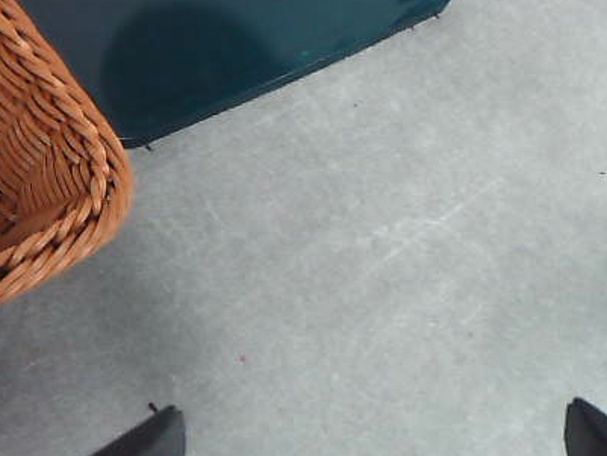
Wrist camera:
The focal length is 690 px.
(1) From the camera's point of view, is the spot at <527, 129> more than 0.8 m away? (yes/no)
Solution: No.
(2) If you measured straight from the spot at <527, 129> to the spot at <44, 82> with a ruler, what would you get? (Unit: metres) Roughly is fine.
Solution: 0.29 m.
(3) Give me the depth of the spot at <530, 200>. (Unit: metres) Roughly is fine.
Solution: 0.41 m.
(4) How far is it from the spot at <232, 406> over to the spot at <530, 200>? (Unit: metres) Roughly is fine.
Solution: 0.22 m.
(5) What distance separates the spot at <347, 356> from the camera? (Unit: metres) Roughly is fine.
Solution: 0.33 m.
